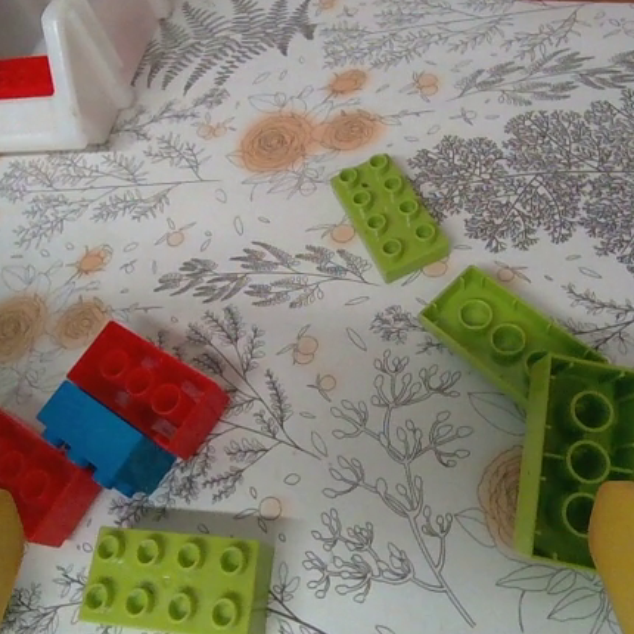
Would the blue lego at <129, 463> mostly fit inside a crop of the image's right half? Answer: no
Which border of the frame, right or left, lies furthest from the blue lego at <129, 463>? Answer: right
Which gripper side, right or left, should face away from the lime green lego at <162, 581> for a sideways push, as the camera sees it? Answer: right
